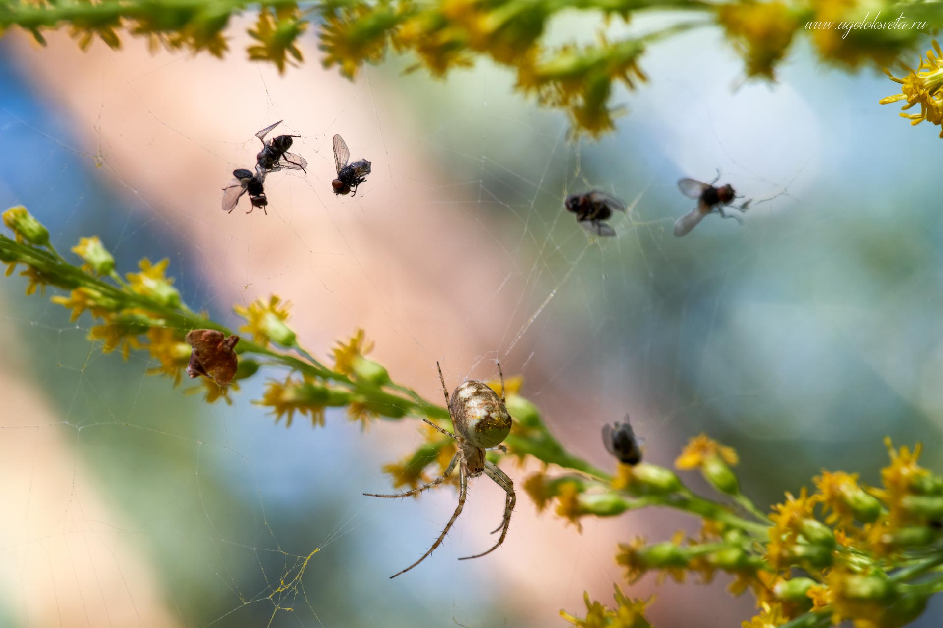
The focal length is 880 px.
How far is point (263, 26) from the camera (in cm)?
5.4
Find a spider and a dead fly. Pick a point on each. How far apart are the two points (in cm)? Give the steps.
Spider: at (472, 444), depth: about 6.8 cm
Dead fly: at (706, 202), depth: about 7.9 cm
Difference across the image: about 2.9 cm
Depth difference = 7.9 - 6.8 = 1.1 cm
Straight-line distance = sqrt(difference across the image^2 + depth difference^2) = sqrt(2.9^2 + 1.1^2) = 3.1 cm
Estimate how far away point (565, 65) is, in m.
0.05
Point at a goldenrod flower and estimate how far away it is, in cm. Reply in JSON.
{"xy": [845, 499], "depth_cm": 5.7}
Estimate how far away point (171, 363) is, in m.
0.06
